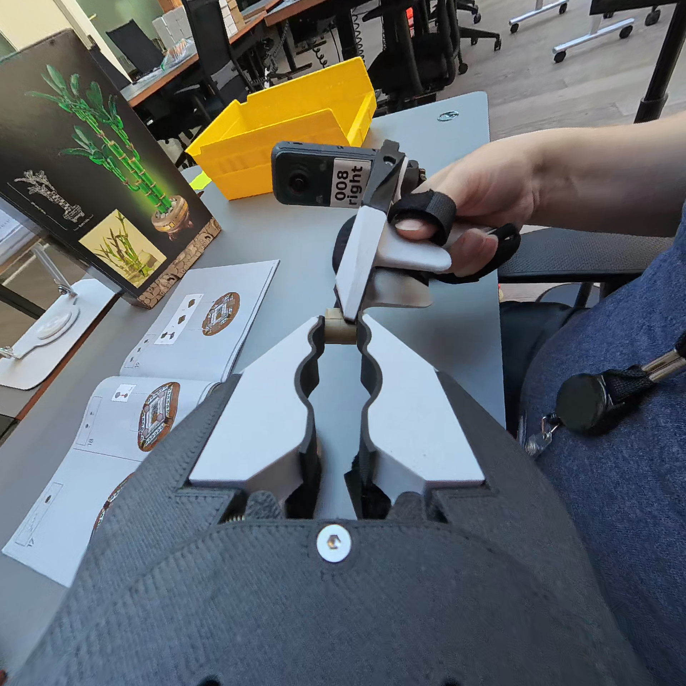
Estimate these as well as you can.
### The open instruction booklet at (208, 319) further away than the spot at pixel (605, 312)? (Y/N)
Y

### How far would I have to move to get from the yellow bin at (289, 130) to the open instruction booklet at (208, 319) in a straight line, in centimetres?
31.2 cm

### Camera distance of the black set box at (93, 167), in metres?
0.353 m

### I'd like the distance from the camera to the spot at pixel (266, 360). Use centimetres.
10.1 cm

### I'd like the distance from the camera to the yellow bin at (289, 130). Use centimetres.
43.6 cm

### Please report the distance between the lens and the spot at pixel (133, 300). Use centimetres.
44.2 cm

